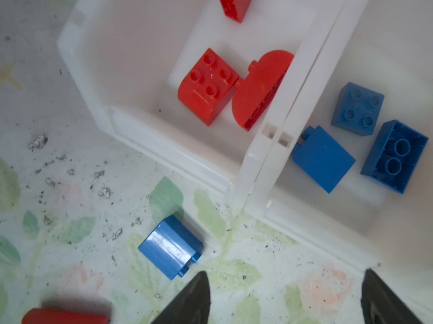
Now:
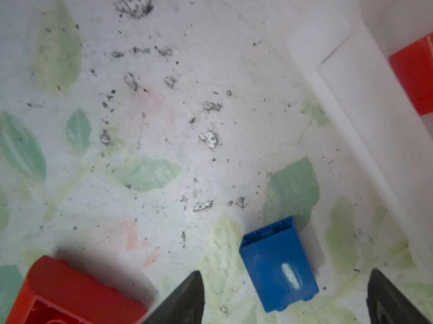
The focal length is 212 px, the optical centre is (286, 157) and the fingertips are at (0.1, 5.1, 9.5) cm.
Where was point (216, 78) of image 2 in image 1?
[95, 157]
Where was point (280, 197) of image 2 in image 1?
[160, 207]
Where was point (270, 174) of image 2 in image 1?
[148, 196]
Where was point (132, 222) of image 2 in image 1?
[79, 264]
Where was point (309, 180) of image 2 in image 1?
[172, 188]
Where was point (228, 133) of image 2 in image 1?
[114, 184]
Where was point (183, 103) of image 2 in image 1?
[82, 180]
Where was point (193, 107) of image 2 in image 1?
[88, 179]
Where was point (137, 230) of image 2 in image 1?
[84, 268]
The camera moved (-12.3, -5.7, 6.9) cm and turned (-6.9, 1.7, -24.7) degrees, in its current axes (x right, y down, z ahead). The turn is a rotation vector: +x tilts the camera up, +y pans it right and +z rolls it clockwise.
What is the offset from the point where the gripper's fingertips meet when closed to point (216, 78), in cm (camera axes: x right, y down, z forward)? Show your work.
Same point in image 1: (95, 157)
Lens distortion: small
Without the rotation = (95, 157) rotated by (6.9, -1.7, 24.7) degrees = (101, 45)
Disparity in x = 101 - 216 = -115 px
Pixels from centre = 101 - 286 = -185 px
Depth = (focal length * move right - pixels from centre * move ahead) / disparity = (212 * (-12.3) - (-185) * 6.9) / (-115) = (-2607.6 - (-1276.5)) / (-115) = -1331.1 / (-115) = 11.6 cm
Right of the camera: about -3.8 cm
Down from the camera: about -4.1 cm
Offset = (right, down, depth) - fingertips = (-3.8, -4.1, 11.6) - (0.1, 5.1, 9.5) = (-3.9, -9.2, 2.1) cm
Would closing now pinch that exact spot? no
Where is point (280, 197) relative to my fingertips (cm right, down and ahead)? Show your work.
Same point in image 1: (160, 207)
Lens distortion: small
Without the rotation = (160, 207) rotated by (6.9, -1.7, 24.7) degrees = (148, 123)
Disparity in x = 148 - 280 = -132 px
Pixels from centre = 148 - 286 = -138 px
Depth = (focal length * move right - pixels from centre * move ahead) / disparity = (212 * (-12.3) - (-138) * 6.9) / (-132) = (-2607.6 - (-952.2)) / (-132) = -1655.4 / (-132) = 12.5 cm
Right of the camera: about -0.4 cm
Down from the camera: about 2.2 cm
Offset = (right, down, depth) - fingertips = (-0.4, 2.2, 12.5) - (0.1, 5.1, 9.5) = (-0.5, -2.9, 3.0) cm
Would closing now pinch that exact spot? no
